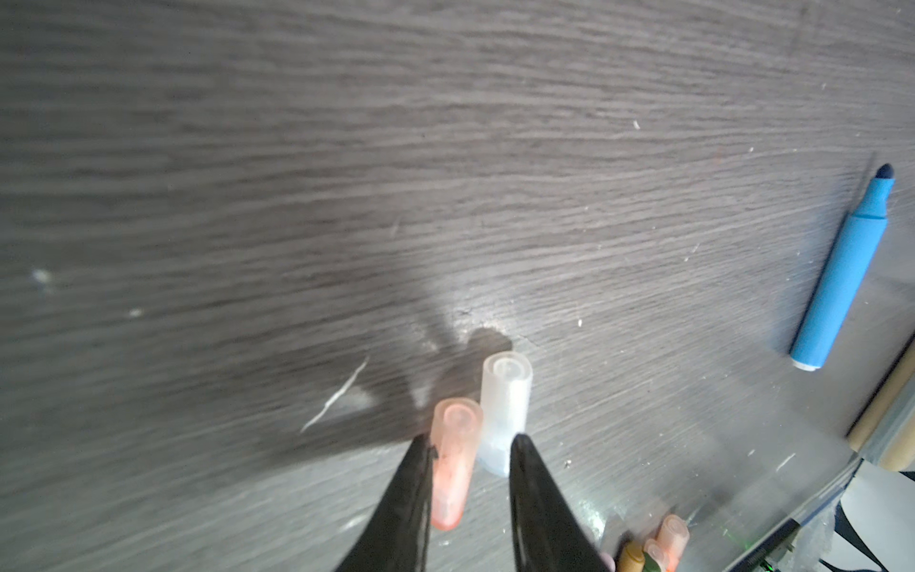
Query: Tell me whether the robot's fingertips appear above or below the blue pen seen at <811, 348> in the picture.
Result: Below.
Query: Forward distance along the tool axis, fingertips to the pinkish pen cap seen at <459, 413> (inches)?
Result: 0.3 inches.
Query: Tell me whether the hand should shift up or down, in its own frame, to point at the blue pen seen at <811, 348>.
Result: Down.
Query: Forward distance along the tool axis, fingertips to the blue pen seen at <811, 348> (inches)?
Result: 3.8 inches.
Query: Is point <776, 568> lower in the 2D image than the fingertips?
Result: Yes.
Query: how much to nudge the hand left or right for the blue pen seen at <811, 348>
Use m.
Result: Right by 0.218 meters.
